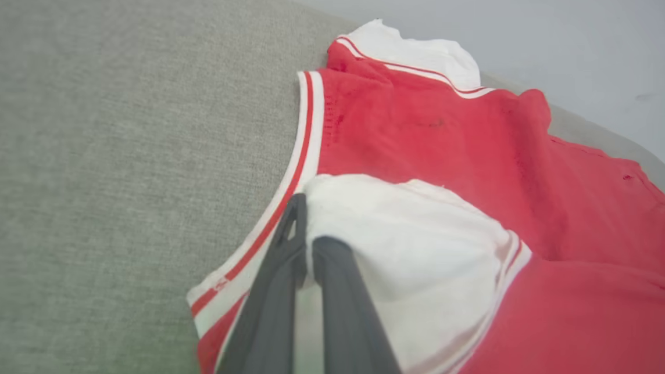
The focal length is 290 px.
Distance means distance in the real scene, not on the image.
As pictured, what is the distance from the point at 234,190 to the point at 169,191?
0.092 ft

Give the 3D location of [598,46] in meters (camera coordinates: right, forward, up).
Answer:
(0.463, 0.481, 0.245)

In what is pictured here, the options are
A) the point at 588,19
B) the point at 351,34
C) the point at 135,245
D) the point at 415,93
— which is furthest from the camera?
the point at 588,19

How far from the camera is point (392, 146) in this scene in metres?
0.172

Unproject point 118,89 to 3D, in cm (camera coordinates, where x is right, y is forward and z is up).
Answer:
(-11.1, 14.0, 5.0)

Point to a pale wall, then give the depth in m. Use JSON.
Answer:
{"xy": [533, 21], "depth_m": 0.445}

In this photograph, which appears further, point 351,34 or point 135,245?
point 351,34

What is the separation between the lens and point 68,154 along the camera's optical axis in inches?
4.56

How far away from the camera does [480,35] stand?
18.33 inches

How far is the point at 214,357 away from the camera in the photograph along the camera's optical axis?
99mm

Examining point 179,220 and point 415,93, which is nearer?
point 179,220

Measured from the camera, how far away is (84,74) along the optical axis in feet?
0.452

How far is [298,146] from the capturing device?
0.527ft

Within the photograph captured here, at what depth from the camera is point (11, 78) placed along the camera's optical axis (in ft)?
0.403

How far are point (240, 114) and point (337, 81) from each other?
6.7 centimetres

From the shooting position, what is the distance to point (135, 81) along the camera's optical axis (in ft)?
0.480

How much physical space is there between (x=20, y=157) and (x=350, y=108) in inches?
6.41
